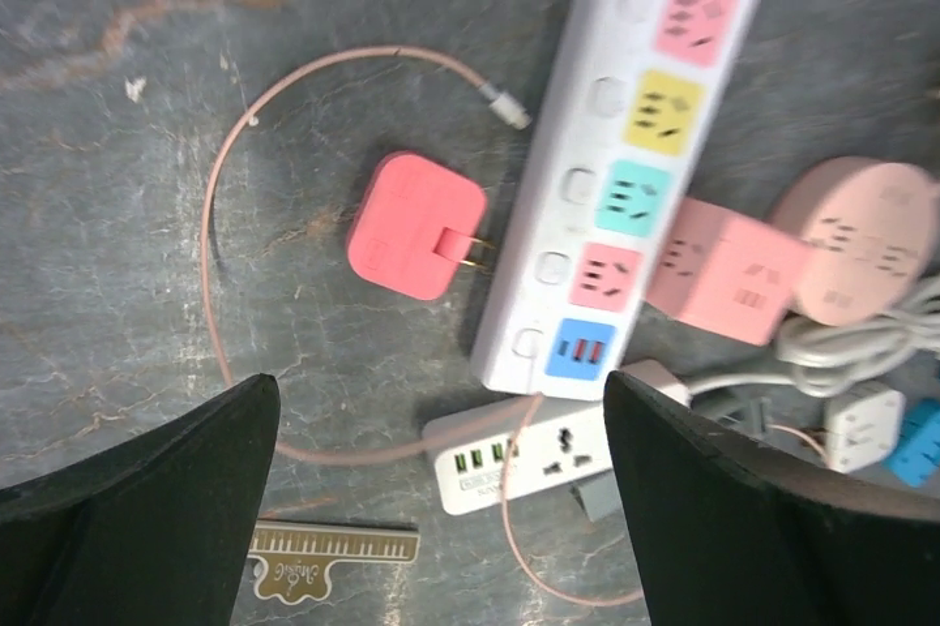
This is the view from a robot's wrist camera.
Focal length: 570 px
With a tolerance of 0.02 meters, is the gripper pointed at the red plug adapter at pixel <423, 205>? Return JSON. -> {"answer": false}
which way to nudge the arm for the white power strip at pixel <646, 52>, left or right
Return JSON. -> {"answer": "right"}
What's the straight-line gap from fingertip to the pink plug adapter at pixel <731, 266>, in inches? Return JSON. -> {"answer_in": 7.7}
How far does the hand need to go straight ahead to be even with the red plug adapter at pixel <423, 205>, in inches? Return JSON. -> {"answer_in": 5.2}
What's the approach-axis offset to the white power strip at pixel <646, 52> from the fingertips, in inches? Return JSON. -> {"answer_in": 6.8}
